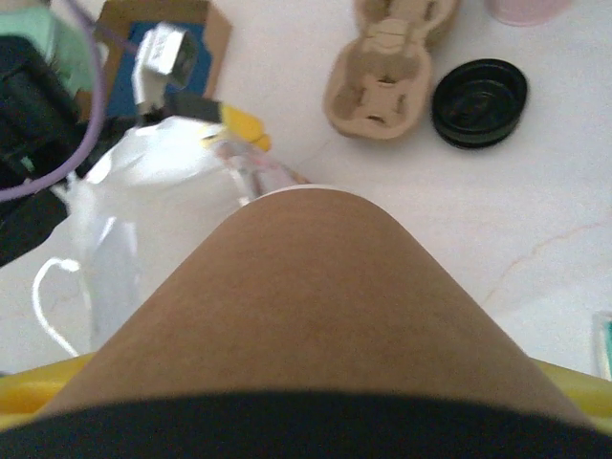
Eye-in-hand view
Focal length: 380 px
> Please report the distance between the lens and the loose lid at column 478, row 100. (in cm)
It's about 39.3 cm away.
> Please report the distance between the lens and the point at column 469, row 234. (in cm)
It's about 40.5 cm away.
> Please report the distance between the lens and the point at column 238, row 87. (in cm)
It's about 53.8 cm away.
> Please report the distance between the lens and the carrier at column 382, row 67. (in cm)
It's about 41.1 cm away.
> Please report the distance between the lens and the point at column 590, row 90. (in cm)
It's about 38.2 cm away.
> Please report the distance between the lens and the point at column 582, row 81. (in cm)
It's about 38.5 cm away.
